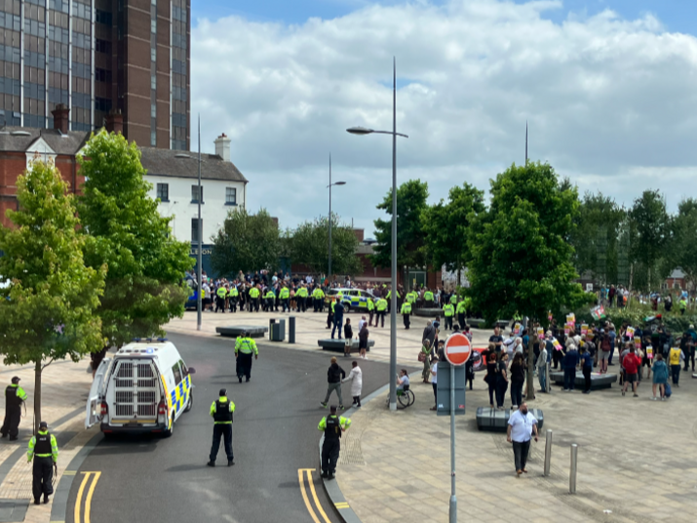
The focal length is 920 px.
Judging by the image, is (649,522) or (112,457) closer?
(649,522)

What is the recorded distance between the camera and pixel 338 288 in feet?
185

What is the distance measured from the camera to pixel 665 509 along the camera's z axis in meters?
16.5

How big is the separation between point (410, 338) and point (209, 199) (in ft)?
116

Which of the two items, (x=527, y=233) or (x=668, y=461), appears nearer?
(x=668, y=461)

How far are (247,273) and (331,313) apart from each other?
94.4ft

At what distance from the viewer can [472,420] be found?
2467cm

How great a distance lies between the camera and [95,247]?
83.6 ft

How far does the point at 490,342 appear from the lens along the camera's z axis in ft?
100

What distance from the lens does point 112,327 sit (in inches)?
1106

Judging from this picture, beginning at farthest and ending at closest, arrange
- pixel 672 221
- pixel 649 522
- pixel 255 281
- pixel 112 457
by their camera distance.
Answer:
pixel 672 221 → pixel 255 281 → pixel 112 457 → pixel 649 522

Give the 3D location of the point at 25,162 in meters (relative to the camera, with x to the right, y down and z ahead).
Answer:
(-21.81, -6.70, 63.44)

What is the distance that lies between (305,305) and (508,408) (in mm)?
29775

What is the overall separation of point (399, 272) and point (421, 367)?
43.2 meters

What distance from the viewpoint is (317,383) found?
29.8 meters

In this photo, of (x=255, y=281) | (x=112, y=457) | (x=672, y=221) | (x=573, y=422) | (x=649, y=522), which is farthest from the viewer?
(x=672, y=221)

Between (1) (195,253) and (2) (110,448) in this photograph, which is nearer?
(2) (110,448)

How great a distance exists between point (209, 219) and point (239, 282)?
1570cm

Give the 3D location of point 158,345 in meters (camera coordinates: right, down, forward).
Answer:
(-4.53, 2.01, 22.27)

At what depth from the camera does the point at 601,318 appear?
44.0 m

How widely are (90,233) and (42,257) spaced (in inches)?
317

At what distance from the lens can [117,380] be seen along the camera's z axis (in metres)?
20.9

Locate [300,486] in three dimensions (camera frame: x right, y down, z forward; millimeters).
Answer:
(-910, 4293, 17715)
